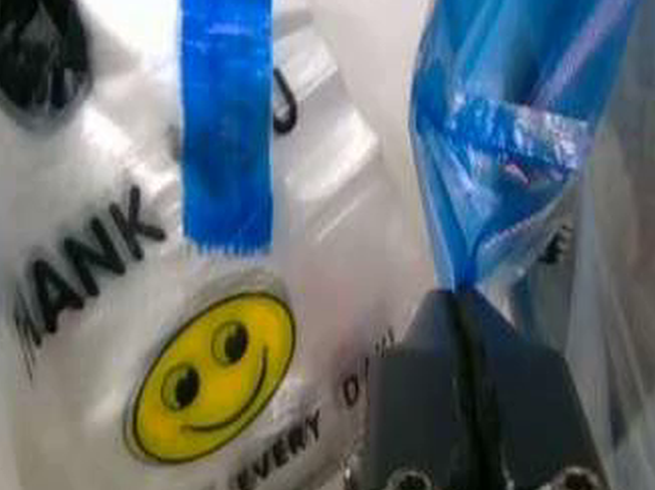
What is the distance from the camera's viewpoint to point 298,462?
1.364 ft

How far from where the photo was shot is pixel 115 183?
15.89 inches

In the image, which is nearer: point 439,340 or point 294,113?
point 439,340

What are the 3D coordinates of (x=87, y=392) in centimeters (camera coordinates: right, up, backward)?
(-13.7, -6.4, -38.6)

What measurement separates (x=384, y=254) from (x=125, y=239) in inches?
6.44

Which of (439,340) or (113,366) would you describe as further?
(113,366)

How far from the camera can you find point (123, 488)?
1.274 ft

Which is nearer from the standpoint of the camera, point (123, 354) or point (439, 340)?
point (439, 340)

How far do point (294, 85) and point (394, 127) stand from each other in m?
0.133

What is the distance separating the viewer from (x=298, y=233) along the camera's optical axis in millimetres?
415

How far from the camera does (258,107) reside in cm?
40.1

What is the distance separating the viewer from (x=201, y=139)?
391 millimetres

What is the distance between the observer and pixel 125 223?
40.3cm

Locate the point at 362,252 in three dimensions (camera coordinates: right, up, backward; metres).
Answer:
(0.024, -0.004, -0.437)

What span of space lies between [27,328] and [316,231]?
0.550ft

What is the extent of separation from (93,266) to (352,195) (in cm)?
16.1

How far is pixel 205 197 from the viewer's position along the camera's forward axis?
1.283 ft

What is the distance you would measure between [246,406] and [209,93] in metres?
0.142

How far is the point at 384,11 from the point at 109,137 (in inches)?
9.49

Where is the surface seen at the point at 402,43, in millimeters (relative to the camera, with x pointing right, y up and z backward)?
(63, 124, -548)

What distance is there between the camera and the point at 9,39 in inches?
14.73
